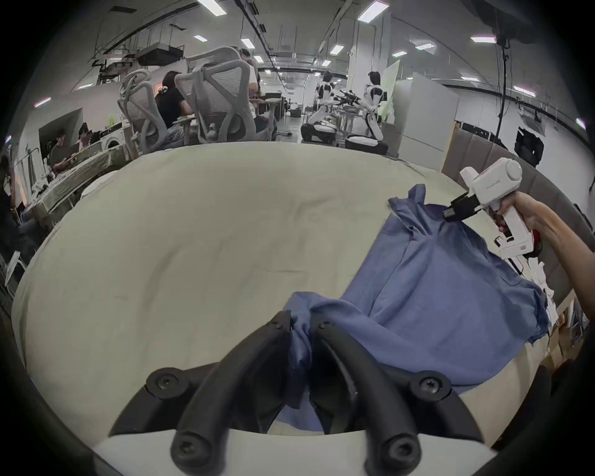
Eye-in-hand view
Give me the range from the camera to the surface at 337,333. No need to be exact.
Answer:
8 centimetres
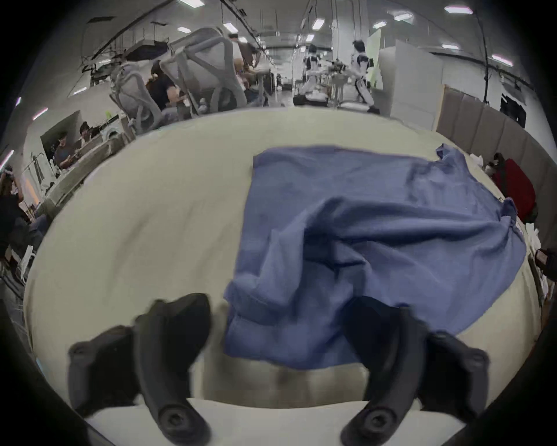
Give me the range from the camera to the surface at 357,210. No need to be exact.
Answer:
16 centimetres
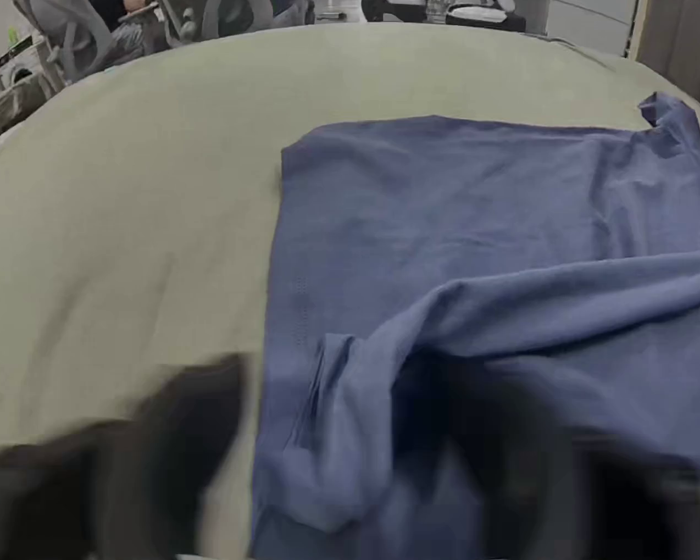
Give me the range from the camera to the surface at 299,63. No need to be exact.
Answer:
39 centimetres
